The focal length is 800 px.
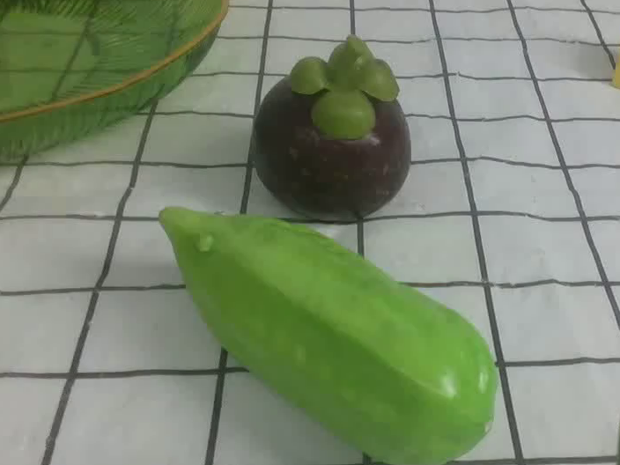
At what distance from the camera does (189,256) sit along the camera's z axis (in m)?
0.26

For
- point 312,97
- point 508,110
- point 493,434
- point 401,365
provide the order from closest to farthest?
point 401,365 → point 493,434 → point 312,97 → point 508,110

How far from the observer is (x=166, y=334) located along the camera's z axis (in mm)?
297

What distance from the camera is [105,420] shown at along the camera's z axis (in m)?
0.27

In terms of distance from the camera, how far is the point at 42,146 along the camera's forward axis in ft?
1.21

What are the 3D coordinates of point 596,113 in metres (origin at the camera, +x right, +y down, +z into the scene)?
(0.147, -0.062, 0.401)

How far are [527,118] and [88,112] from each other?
0.21 metres

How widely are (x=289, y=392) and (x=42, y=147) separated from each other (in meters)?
0.18

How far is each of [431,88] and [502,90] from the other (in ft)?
0.12

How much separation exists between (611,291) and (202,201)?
177 mm

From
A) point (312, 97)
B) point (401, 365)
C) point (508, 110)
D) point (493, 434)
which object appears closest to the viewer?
point (401, 365)

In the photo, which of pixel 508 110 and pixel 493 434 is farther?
pixel 508 110

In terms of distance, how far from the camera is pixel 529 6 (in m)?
0.49

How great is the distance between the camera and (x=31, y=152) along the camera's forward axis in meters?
0.38

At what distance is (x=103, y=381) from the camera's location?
28.2 cm

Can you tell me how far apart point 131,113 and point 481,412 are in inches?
9.59

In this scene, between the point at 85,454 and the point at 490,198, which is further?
the point at 490,198

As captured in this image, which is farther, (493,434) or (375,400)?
(493,434)

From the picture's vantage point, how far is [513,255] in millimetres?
322

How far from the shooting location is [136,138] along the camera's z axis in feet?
1.29

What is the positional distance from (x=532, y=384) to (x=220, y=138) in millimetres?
195

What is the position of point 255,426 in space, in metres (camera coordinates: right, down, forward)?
(-0.018, 0.064, 0.264)

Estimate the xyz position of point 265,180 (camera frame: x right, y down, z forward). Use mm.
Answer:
(-18, -21, 335)
